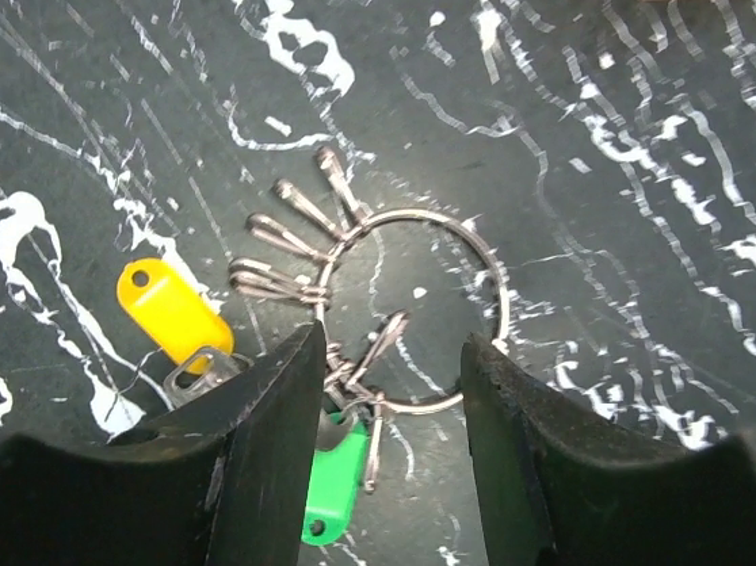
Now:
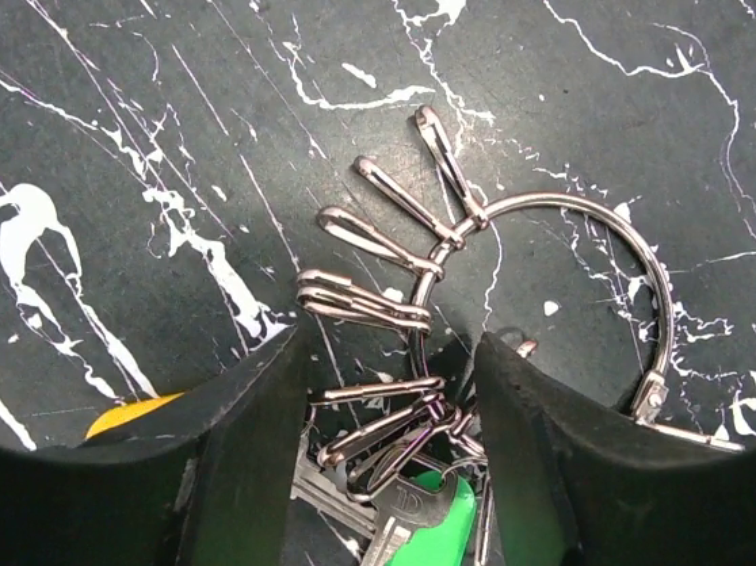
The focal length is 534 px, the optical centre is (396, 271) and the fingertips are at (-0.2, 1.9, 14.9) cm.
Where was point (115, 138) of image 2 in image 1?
[95, 162]
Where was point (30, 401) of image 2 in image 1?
[11, 359]
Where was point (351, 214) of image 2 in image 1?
[272, 219]
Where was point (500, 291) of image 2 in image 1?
[382, 279]
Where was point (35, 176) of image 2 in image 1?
[30, 187]
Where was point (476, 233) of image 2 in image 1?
[362, 236]
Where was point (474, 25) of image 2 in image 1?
[360, 96]
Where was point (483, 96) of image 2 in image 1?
[366, 143]
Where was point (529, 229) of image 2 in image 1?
[401, 235]
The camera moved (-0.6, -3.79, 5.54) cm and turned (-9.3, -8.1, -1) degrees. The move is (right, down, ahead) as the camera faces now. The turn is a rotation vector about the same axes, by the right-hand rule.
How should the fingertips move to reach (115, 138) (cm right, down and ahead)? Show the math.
In image 1: (95, 162)
Lens distortion: small
Without the rotation = (95, 162) rotated by (9.3, 8.1, 1) degrees = (179, 74)
Shift in x = 179 − 115 = 64 px
Pixels from centre = 179 − 396 = -217 px
Depth = (focal length × move right − pixels from centre × move ahead) / shift = (534 × (-0.6) − (-217) × 5.54) / 64 = (-320.4 − (-1202.18)) / 64 = 881.78 / 64 = 13.8 cm
Right of the camera ≈ -7.4 cm
Down from the camera ≈ -3.5 cm
From the fingertips = (right, down, depth) − fingertips = (-7.4, -3.5, 13.8) − (-0.2, 1.9, 14.9) = (-7.2, -5.4, -1.1) cm
Between the fingers? no
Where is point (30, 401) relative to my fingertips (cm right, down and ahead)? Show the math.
In image 1: (11, 359)
Lens distortion: small
Without the rotation = (11, 359) rotated by (9.3, 8.1, 1) degrees = (119, 262)
Shift in y = 262 − 401 = -139 px
Pixels from centre = 262 − 271 = -9 px
Depth = (focal length × move down − pixels from centre × move ahead) / shift = (534 × (-3.79) − (-9) × 5.54) / (-139) = (-2023.86 − (-49.86)) / (-139) = -1974 / (-139) = 14.2 cm
Right of the camera ≈ -9.9 cm
Down from the camera ≈ 3.5 cm
From the fingertips = (right, down, depth) − fingertips = (-9.9, 3.5, 14.2) − (-0.2, 1.9, 14.9) = (-9.7, 1.6, -0.7) cm
Between the fingers? no
